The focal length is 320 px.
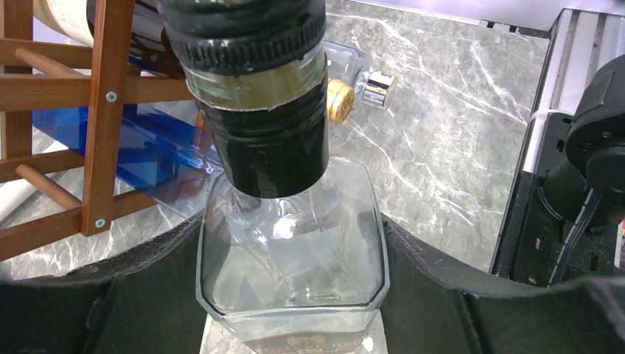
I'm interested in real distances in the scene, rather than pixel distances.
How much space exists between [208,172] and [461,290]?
8.27 inches

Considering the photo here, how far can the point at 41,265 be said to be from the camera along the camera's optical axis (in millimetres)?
338

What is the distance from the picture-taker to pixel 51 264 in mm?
337

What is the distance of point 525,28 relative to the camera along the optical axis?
444 millimetres

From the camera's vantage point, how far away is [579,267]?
0.264 metres

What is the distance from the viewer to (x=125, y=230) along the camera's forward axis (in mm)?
346

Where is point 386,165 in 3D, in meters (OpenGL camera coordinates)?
(0.081, 0.014, -0.344)

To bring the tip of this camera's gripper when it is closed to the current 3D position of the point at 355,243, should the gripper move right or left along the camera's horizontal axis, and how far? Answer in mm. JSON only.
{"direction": "right", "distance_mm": 21}

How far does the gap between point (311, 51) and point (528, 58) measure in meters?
0.439

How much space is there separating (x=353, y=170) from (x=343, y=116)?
0.103m

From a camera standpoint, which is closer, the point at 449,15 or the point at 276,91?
the point at 276,91

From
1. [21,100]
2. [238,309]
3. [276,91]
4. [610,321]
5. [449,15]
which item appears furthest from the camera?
[449,15]

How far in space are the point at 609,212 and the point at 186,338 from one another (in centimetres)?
31.6

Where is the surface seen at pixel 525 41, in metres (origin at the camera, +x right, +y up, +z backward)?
(0.277, 0.178, -0.407)

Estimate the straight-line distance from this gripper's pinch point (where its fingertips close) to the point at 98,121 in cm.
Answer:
17.3

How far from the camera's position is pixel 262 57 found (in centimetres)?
6.4

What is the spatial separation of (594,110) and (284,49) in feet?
0.761

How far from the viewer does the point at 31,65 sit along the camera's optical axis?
250 mm

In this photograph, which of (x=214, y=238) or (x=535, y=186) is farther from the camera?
(x=535, y=186)

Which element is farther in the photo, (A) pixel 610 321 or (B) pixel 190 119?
(B) pixel 190 119

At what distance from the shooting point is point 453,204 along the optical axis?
12.37 inches

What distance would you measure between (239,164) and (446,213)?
272 mm

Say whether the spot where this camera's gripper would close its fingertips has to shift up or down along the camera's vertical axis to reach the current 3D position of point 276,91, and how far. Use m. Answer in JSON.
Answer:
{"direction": "up", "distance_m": 0.037}

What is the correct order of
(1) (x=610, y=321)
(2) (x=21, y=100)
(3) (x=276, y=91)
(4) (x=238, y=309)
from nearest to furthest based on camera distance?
(1) (x=610, y=321), (3) (x=276, y=91), (4) (x=238, y=309), (2) (x=21, y=100)

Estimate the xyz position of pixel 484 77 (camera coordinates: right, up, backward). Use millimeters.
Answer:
(212, 124, -387)

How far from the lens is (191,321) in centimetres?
10.7

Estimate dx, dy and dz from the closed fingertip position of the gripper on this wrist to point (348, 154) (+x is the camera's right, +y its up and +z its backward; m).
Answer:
(0.047, 0.045, -0.206)
